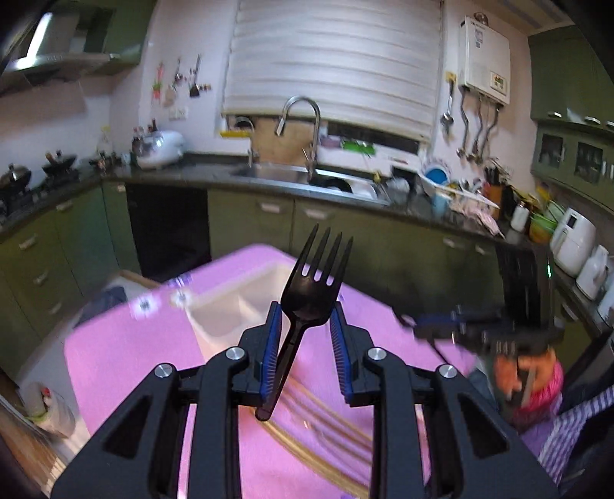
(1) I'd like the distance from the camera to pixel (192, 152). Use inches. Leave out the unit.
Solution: 57.0
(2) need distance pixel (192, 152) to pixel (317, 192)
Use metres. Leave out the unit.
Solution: 1.116
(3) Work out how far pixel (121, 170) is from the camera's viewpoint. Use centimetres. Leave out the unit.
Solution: 114.8
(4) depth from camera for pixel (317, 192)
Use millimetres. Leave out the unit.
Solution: 914
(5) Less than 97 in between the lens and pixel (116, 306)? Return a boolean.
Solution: True
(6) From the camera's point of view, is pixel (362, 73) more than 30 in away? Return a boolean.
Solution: True
